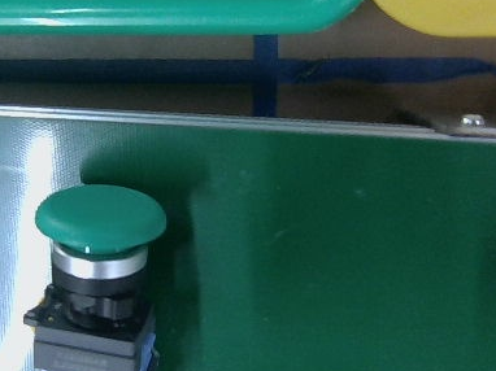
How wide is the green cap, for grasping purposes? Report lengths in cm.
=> 3.7 centimeters
